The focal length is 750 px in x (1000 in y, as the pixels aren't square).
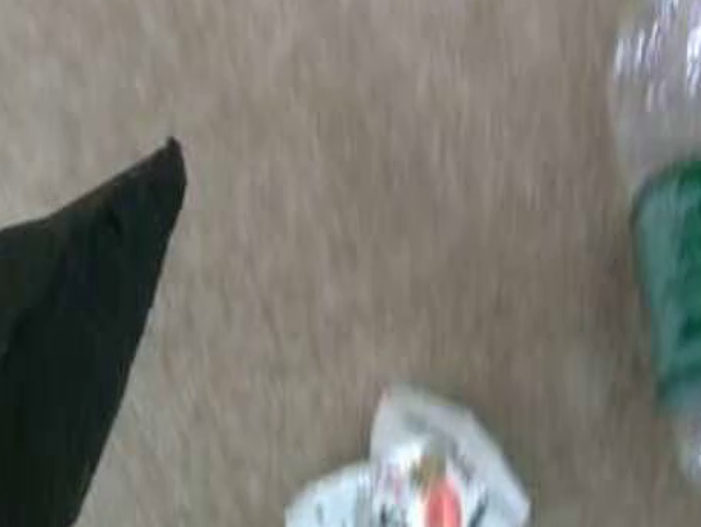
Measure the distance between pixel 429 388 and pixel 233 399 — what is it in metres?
0.08

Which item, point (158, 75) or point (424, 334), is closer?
point (424, 334)

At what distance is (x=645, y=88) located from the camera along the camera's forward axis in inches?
10.78

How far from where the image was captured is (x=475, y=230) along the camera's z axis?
28.6cm

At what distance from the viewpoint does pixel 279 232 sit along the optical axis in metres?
0.31

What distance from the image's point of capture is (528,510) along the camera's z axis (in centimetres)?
25.1

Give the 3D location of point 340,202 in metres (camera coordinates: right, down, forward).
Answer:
(-0.003, -0.019, 0.304)

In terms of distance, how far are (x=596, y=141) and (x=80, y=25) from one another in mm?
240

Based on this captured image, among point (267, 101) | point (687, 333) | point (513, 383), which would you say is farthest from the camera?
point (267, 101)

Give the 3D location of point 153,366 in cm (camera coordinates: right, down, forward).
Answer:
(-7.7, 3.0, 31.2)

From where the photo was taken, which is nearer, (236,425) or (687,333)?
(687,333)

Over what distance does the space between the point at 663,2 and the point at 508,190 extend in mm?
82

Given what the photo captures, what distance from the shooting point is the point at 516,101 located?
29.1 cm

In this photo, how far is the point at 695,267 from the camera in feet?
0.69

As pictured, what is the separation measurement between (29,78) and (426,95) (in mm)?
189

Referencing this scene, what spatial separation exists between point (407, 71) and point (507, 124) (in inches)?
1.82

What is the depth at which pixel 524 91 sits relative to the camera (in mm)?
291

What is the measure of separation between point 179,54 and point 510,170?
0.508 feet

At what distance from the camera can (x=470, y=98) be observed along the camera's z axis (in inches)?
11.70

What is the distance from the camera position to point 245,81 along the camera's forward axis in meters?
0.33

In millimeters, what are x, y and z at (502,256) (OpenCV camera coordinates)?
(59, -2, 281)

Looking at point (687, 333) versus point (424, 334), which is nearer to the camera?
point (687, 333)

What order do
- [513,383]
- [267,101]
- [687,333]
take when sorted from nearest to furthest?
[687,333], [513,383], [267,101]
